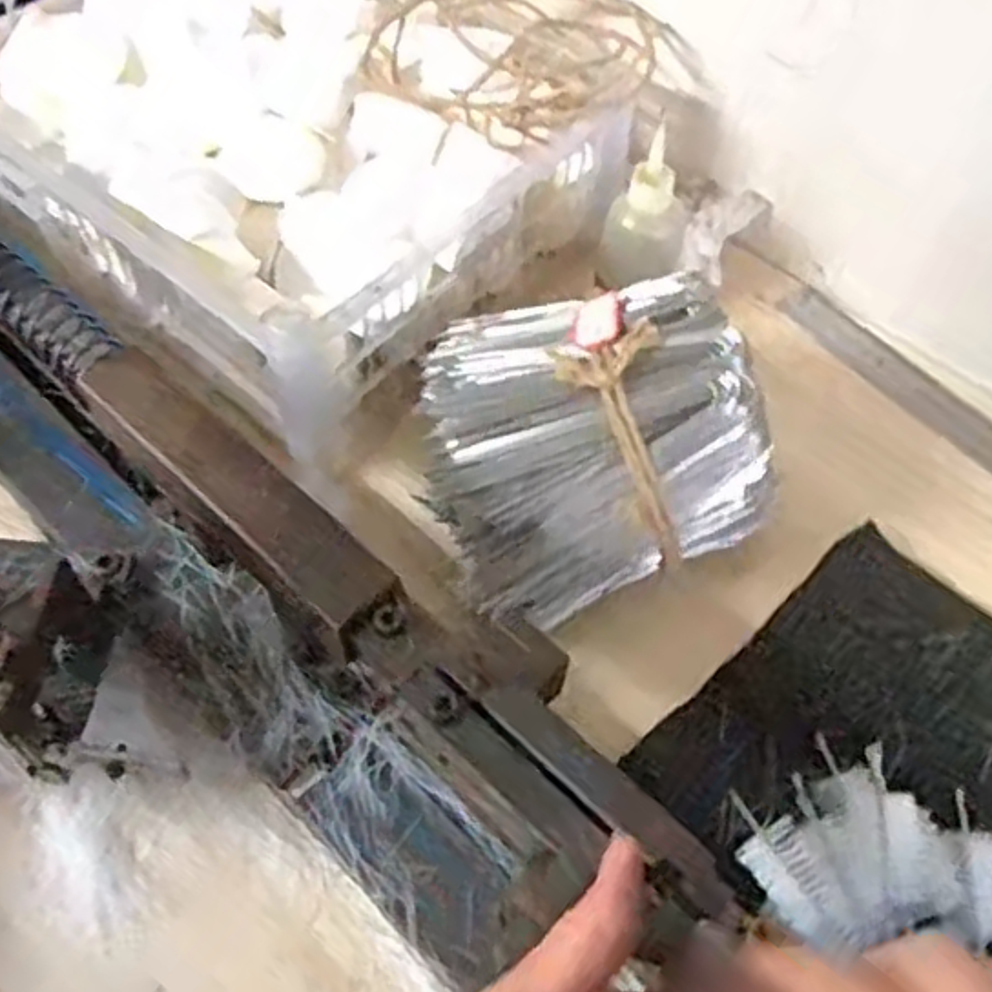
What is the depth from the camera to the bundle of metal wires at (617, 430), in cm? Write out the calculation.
Edge pixels: (429, 494), (768, 421)
Actual span parallel to the image plane ≈ 16.6 cm
Apparent span = √((768 − 429)² + (494 − 421)²) = 347 px
Focal length ≈ 1070 px
Distance from the camera = focal length × actual span ÷ apparent span = 1070 × 16.6 ÷ 347 = 51.2 cm
